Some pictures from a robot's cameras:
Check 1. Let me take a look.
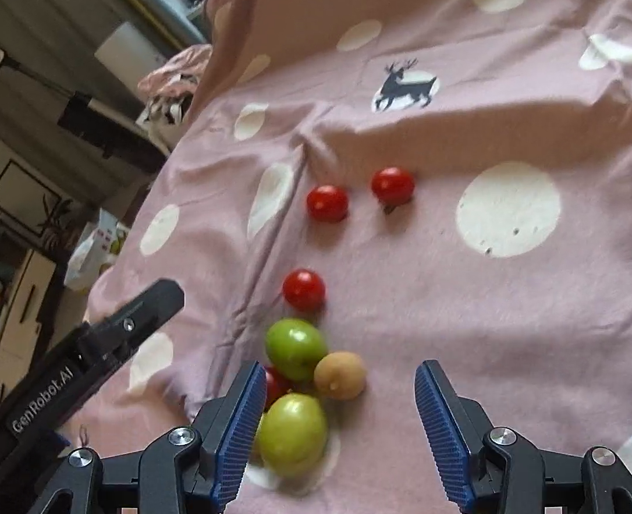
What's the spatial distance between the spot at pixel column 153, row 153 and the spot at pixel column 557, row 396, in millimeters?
About 1472 millimetres
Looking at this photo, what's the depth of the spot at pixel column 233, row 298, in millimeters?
About 259 millimetres
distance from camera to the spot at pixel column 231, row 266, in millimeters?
About 295 millimetres
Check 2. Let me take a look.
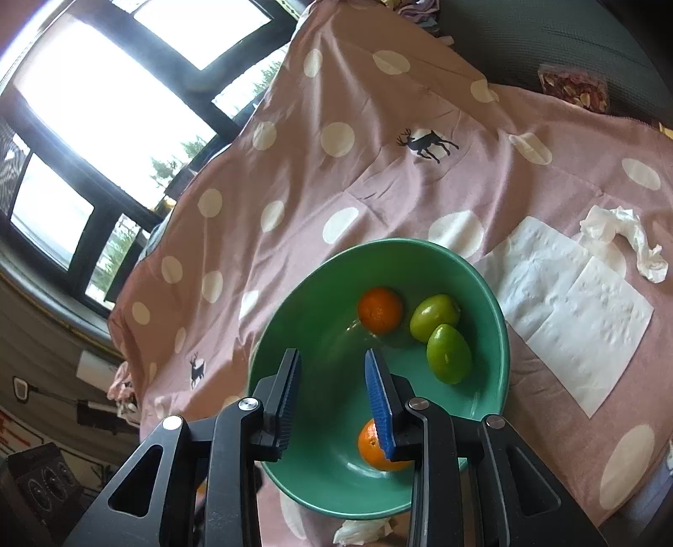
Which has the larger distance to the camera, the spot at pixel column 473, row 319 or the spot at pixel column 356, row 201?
The spot at pixel column 356, row 201
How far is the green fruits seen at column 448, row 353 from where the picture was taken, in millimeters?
About 162 millimetres
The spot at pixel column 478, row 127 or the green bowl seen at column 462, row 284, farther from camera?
The spot at pixel column 478, row 127
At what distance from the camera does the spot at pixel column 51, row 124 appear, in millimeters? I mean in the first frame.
About 1451 millimetres
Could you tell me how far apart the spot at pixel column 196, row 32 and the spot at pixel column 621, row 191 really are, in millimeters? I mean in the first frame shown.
About 1219 millimetres
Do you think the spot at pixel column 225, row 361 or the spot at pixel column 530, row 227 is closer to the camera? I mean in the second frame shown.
The spot at pixel column 530, row 227
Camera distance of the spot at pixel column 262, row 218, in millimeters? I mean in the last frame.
About 497 millimetres
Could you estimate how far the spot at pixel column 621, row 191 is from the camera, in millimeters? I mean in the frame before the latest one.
About 146 millimetres
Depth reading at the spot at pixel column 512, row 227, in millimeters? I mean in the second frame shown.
About 212 millimetres
